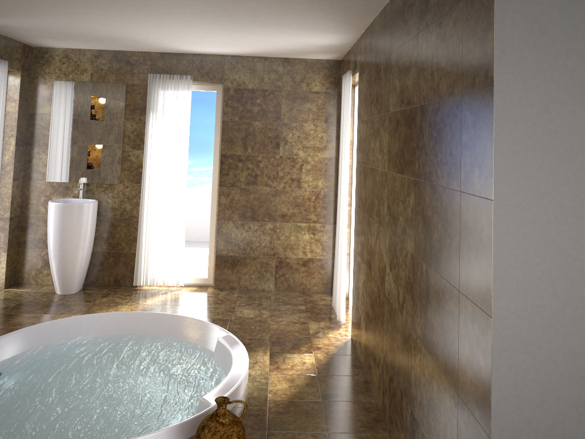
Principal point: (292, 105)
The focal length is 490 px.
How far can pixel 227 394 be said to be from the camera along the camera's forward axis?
8.75 feet

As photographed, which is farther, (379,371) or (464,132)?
(379,371)

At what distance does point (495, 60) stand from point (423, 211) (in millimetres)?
925

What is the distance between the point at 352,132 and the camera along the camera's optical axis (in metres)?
5.18

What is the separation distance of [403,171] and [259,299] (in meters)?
2.96

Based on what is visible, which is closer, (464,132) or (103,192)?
(464,132)

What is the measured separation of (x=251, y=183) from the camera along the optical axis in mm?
5304

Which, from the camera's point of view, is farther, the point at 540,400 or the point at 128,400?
the point at 128,400

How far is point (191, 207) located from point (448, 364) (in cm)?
634

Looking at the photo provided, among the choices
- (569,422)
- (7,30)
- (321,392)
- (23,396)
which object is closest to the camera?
(569,422)

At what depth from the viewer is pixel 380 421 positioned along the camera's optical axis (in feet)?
9.32

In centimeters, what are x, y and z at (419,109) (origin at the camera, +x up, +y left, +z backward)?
(-2, -61, -238)

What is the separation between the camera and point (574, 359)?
59.7 inches

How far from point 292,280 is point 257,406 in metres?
2.53

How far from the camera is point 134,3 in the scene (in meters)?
3.42

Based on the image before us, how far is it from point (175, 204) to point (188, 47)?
1658mm

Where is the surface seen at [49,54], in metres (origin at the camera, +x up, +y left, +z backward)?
(0.55, 2.62, -5.32)

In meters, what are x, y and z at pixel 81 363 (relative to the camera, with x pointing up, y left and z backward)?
(-1.69, 1.38, -3.24)

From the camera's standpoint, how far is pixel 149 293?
4992 mm

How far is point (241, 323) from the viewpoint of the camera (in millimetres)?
3935

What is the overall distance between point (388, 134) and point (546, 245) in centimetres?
151

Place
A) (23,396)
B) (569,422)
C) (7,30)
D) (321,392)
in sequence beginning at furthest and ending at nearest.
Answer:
(7,30) → (321,392) → (23,396) → (569,422)

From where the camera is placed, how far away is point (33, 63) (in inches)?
209
